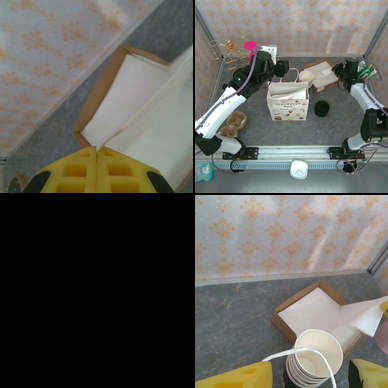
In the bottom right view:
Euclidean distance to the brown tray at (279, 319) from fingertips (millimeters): 423
